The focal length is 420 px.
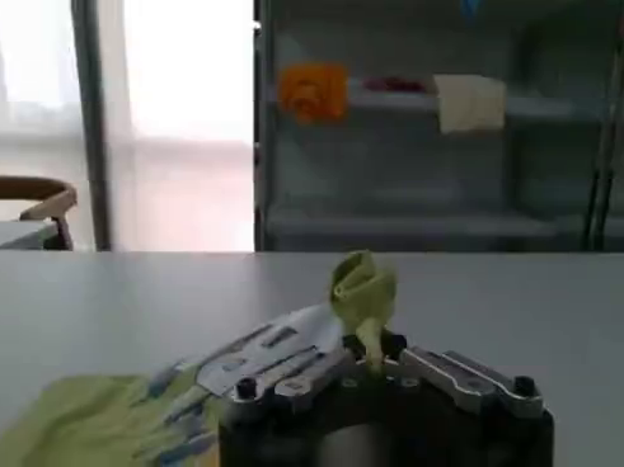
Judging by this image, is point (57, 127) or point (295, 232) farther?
point (57, 127)

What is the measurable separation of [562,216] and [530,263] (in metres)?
0.797

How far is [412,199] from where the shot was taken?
1545 millimetres

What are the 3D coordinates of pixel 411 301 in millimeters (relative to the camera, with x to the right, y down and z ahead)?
(117, 80, 484)

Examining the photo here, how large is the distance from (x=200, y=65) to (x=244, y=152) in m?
0.365

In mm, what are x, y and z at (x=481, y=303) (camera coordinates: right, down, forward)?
(199, 83, 477)

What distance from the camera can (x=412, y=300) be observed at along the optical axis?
488 mm

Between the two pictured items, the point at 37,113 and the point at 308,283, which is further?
the point at 37,113

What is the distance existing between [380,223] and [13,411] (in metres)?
0.992

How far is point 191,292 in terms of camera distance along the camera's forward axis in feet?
1.656

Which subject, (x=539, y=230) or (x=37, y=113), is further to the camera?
(x=37, y=113)

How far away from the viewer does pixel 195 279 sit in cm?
54.3

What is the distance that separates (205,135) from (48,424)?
155.1cm

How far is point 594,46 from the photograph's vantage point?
1118 millimetres

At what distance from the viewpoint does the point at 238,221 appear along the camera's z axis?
5.836 feet

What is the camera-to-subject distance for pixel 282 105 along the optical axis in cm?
113.0

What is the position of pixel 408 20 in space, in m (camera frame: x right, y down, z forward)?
(0.342, -0.750, 1.459)

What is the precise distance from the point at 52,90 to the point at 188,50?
21.48 inches

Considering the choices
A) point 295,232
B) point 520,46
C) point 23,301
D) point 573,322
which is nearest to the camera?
point 573,322

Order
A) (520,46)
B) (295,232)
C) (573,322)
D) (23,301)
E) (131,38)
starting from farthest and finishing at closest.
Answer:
(131,38), (520,46), (295,232), (23,301), (573,322)

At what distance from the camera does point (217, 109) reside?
1.686m

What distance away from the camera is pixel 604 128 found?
1085 millimetres

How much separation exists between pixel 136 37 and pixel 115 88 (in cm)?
20.8
